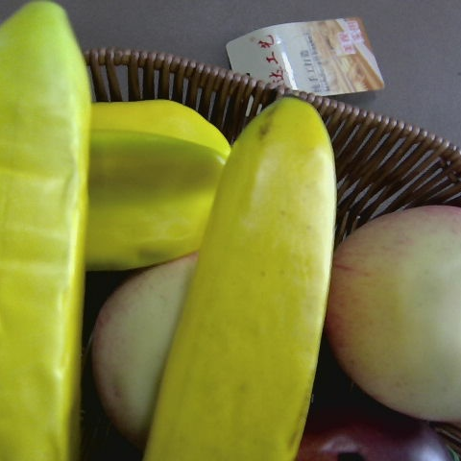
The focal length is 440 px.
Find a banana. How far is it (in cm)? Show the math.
Location: (235, 388)
Edge pixels: (194, 273), (325, 304)
Span in the image = sqrt((325 - 194)**2 + (304 - 273)**2) = 135 px
Actual span ~ 3.0 cm
Distance = focal length * actual span / span in the image = 440 * 3.0 / 135 = 9.8 cm
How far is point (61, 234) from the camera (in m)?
0.111
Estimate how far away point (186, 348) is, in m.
0.101
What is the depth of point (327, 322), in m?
0.178
